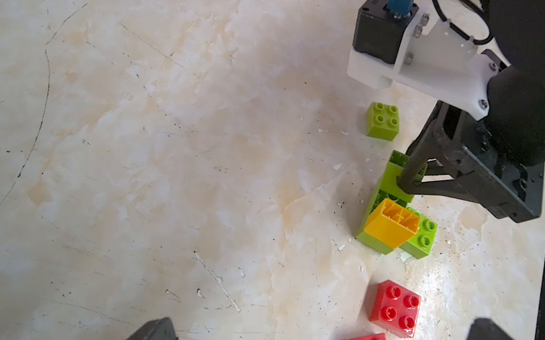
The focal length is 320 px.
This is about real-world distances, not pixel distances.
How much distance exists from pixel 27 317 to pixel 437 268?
326 millimetres

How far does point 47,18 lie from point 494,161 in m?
0.434

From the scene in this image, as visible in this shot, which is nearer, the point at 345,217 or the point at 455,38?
the point at 455,38

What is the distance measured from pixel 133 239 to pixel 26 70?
0.638ft

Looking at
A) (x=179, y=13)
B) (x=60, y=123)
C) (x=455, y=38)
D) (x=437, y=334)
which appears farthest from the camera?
(x=179, y=13)

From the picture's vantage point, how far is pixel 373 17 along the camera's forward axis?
176 millimetres

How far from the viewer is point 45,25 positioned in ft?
1.175

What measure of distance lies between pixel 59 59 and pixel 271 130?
8.58 inches

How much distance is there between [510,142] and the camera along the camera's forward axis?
6.52 inches

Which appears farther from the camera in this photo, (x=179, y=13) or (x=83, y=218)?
(x=179, y=13)

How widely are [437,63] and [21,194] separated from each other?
32.4cm

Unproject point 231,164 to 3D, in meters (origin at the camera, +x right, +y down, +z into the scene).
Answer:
(-0.036, -0.006, 0.311)

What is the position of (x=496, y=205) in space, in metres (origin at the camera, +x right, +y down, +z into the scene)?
(0.133, 0.019, 0.172)

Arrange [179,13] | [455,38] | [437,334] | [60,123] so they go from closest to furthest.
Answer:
[455,38], [437,334], [60,123], [179,13]

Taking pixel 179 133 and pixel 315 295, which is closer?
pixel 315 295

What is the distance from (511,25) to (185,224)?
0.257 metres

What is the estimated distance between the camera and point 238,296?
0.263m

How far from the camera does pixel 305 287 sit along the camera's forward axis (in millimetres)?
270

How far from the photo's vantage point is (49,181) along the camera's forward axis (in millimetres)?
289

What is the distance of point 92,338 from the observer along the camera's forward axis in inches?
9.64

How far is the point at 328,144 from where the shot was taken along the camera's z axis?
1.087ft

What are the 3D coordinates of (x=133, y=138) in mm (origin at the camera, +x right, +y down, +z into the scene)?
(-126, -29, 313)

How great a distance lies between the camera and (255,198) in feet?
0.980
